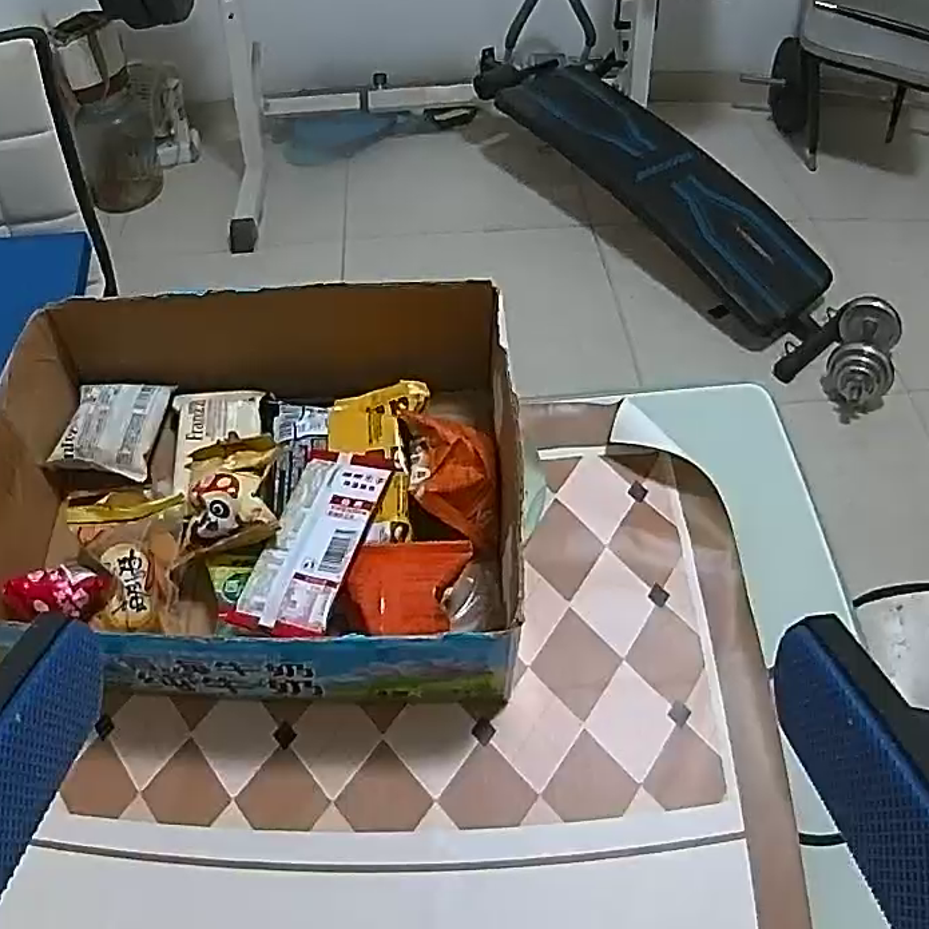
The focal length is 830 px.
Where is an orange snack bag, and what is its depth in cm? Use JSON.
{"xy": [392, 584], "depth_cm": 46.1}
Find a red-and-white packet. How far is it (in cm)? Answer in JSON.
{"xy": [289, 596], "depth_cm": 45.3}
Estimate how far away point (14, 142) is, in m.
1.038
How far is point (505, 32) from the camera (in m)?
2.039
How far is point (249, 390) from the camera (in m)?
0.587
